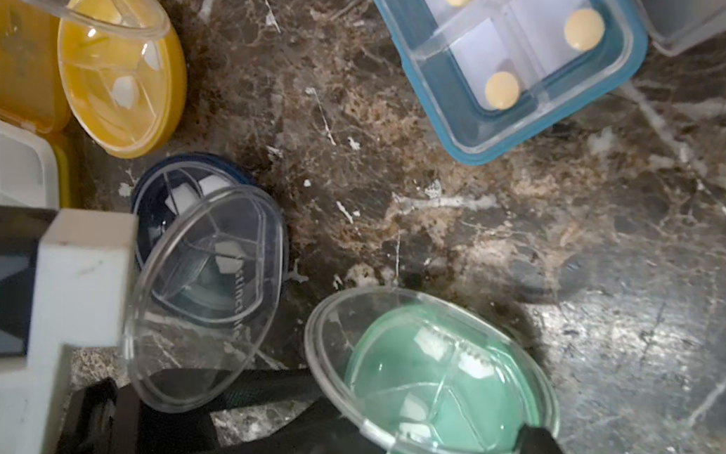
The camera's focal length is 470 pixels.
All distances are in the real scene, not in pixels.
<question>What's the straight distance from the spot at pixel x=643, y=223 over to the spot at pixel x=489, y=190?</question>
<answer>5.2 centimeters</answer>
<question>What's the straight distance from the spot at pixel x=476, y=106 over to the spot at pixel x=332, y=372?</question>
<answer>10.7 centimeters</answer>
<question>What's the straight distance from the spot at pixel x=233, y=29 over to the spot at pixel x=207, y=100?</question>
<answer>3.4 centimeters</answer>
